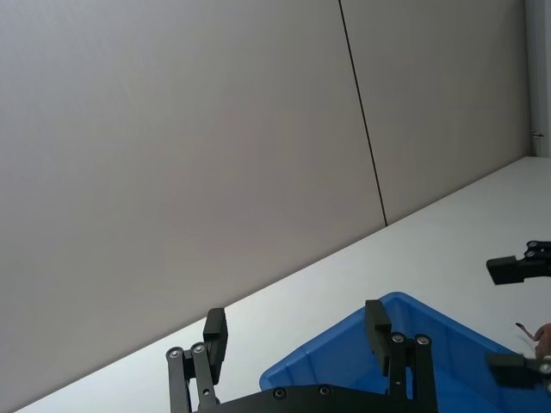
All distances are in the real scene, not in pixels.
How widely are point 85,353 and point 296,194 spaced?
418mm

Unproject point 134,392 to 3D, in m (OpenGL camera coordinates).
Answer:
(-0.173, -0.228, -0.414)

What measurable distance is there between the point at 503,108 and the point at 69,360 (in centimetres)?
97.8

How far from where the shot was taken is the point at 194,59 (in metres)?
0.490

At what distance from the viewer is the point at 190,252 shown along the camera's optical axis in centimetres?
54.7

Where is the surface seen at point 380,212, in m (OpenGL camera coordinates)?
(0.213, -0.008, -0.684)

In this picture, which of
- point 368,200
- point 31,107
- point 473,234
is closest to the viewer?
point 31,107

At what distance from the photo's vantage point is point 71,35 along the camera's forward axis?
0.429m

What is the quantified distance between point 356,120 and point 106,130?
0.417 meters

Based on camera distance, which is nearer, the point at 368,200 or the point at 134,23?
the point at 134,23

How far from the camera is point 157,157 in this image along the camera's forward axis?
49.5cm

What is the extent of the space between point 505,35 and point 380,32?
1.095 feet

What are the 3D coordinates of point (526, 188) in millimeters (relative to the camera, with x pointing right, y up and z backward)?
(477, 38, -636)

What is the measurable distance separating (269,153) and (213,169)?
0.098 m

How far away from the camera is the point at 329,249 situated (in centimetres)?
65.0

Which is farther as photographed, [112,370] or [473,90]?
[473,90]

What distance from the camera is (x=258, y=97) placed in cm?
53.7

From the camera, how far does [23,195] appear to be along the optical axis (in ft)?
1.444

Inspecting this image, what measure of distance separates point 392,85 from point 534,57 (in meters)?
0.371

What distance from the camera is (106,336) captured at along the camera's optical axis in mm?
518

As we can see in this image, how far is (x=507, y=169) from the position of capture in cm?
74.7

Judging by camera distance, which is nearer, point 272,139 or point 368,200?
point 272,139

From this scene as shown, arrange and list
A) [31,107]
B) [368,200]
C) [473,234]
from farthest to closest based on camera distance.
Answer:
1. [368,200]
2. [473,234]
3. [31,107]
